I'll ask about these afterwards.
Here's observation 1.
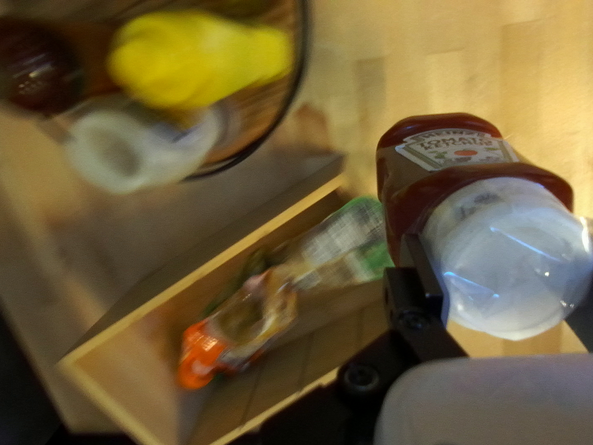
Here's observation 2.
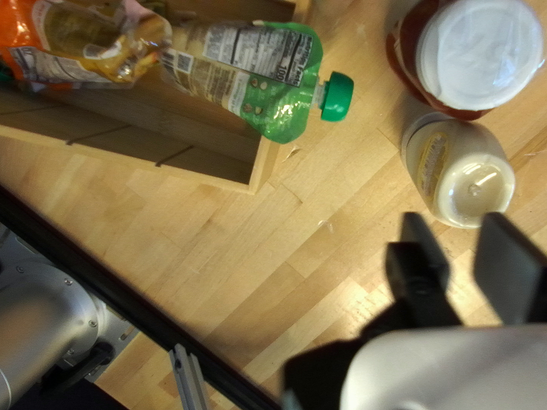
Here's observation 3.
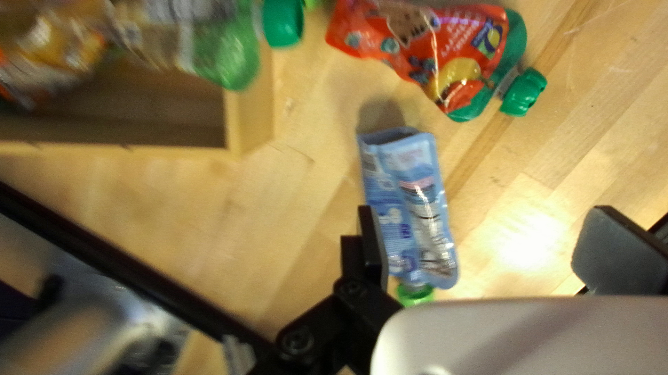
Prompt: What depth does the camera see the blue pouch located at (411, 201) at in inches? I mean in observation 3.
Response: 10.2

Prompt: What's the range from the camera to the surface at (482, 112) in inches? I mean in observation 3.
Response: 10.3

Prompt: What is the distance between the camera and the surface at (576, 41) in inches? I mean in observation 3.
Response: 9.3

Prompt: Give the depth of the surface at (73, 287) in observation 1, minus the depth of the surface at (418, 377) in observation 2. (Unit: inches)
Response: 16.7

